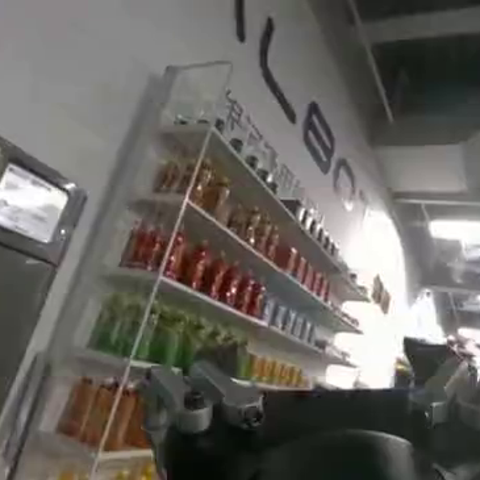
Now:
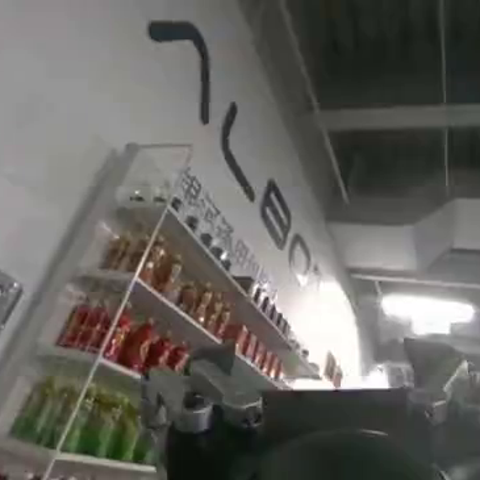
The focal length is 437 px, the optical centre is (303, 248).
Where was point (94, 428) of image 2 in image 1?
[161, 340]
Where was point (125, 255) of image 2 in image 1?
[175, 179]
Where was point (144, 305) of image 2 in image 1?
[196, 227]
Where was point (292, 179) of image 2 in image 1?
[334, 100]
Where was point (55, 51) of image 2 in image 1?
out of view
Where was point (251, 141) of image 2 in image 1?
[291, 59]
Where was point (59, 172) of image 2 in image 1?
[105, 99]
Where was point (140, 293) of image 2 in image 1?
[192, 215]
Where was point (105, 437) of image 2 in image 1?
[172, 348]
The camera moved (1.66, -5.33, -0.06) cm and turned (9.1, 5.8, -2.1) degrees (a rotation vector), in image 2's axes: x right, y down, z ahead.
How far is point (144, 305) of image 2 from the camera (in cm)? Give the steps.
Same point in image 1: (196, 227)
Lens distortion: small
Corrected for the turn = (196, 227) rotated by (-9.1, -5.8, 2.1) degrees = (147, 292)
Parallax in y = 292 - 305 = -13 px
Pixels from centre = 292 - 248 = 44 px
Depth = (focal length * move down - pixels from centre * move ahead) / parallax = (437 * (-5.33) - 44 * (-0.06)) / (-13) = (-2329.21 - (-2.64)) / (-13) = -2326.57 / (-13) = 179.0 cm
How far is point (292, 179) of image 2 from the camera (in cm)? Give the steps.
Same point in image 1: (334, 100)
Lens distortion: small
Corrected for the turn = (334, 100) rotated by (-9.1, -5.8, 2.1) degrees = (293, 175)
Parallax in y = 175 - 179 = -4 px, too small to triangulate
Depth by eye: about 422.6 cm
